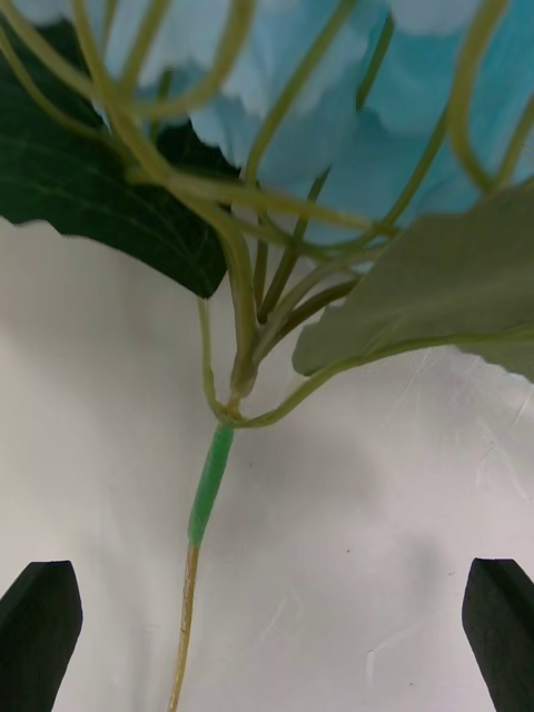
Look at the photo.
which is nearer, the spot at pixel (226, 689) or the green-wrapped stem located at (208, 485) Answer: The green-wrapped stem located at (208, 485)
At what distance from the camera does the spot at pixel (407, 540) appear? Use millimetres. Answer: Approximately 127 millimetres
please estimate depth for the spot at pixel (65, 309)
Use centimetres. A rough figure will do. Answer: Approximately 12 centimetres
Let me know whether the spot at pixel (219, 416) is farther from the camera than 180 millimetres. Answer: Nope
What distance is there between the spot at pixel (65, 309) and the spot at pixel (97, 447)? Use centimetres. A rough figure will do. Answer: Approximately 4 centimetres
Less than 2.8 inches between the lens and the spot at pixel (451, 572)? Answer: Nope
